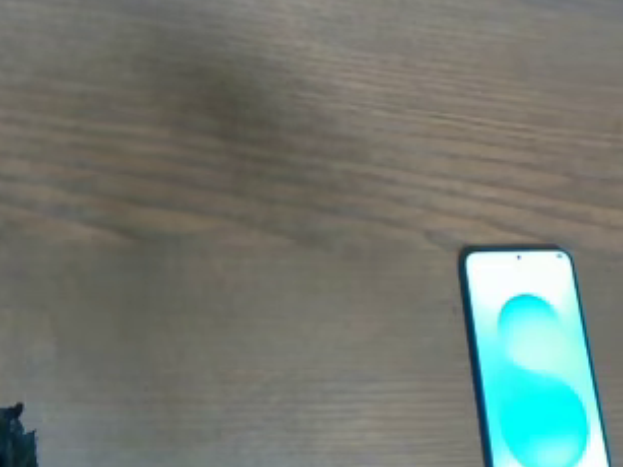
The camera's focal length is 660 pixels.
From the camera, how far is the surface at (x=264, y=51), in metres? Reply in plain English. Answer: Seen from the camera, the surface at (x=264, y=51) lies at a depth of 0.407 m.
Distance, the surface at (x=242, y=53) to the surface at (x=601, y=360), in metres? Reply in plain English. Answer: The direct distance between the surface at (x=242, y=53) and the surface at (x=601, y=360) works out to 0.288 m.
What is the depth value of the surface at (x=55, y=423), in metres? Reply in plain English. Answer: The estimated depth of the surface at (x=55, y=423) from the camera is 0.319 m.
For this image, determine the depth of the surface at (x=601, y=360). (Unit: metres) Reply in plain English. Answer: Looking through the camera, the surface at (x=601, y=360) is about 0.394 m away.
